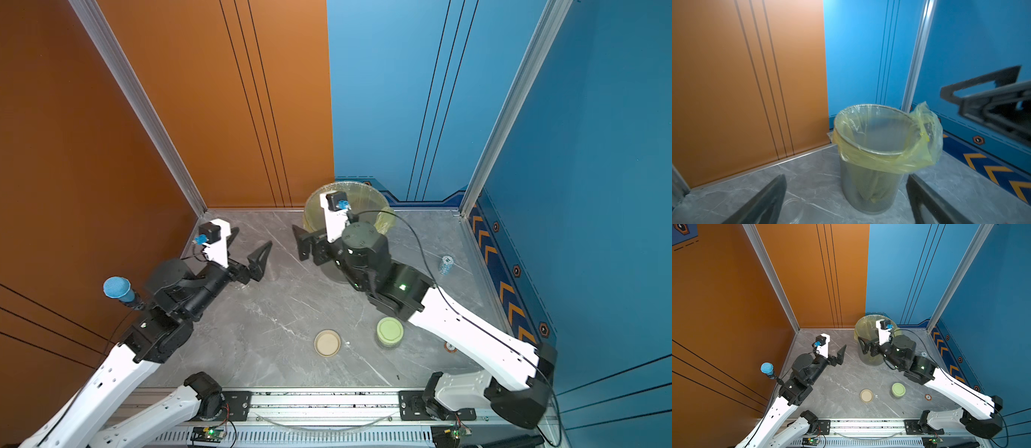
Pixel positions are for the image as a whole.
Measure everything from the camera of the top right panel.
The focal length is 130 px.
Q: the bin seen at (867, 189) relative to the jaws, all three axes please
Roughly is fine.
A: right by 0.06m, down by 0.27m, forward by 0.17m
